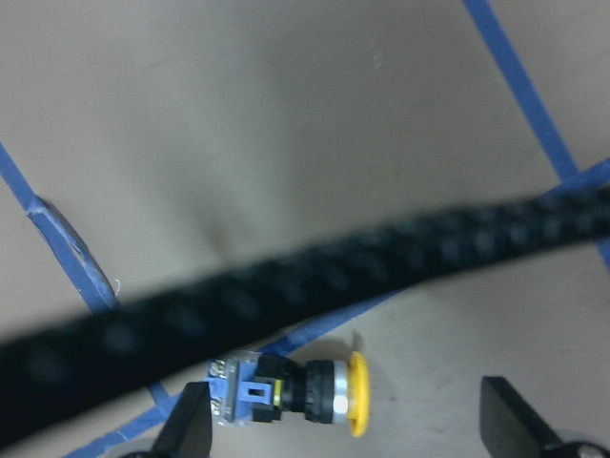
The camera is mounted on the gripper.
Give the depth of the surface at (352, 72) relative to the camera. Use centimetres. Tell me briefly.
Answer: The camera is separated from the surface at (352, 72) by 21.4 centimetres.
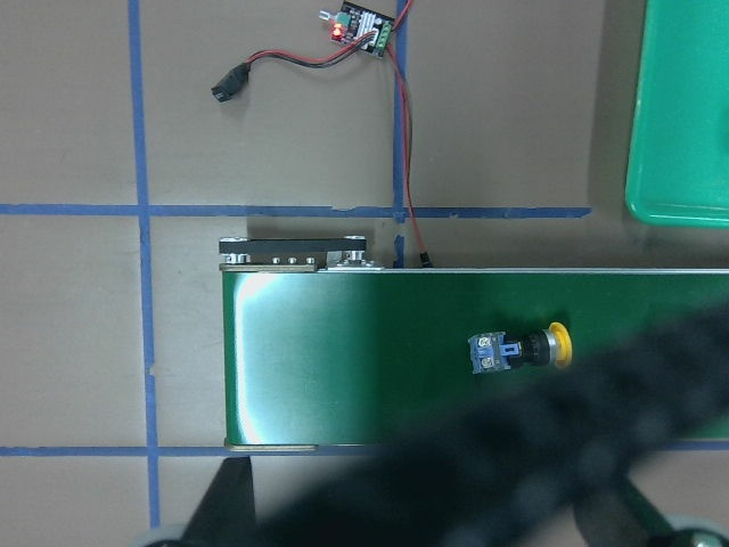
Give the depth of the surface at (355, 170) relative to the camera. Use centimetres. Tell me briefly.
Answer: The camera is separated from the surface at (355, 170) by 49.5 centimetres.
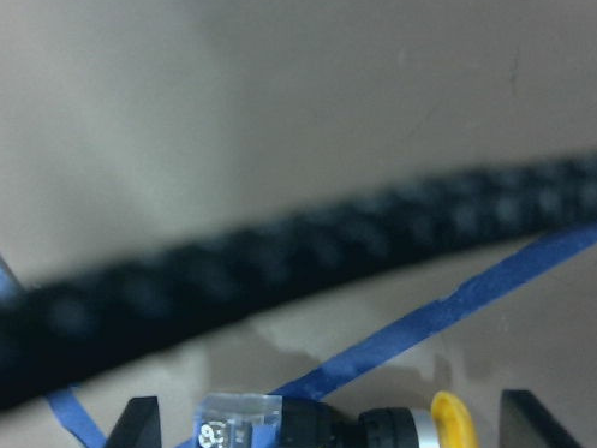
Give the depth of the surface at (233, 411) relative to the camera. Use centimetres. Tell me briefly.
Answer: The camera is separated from the surface at (233, 411) by 15.1 centimetres.
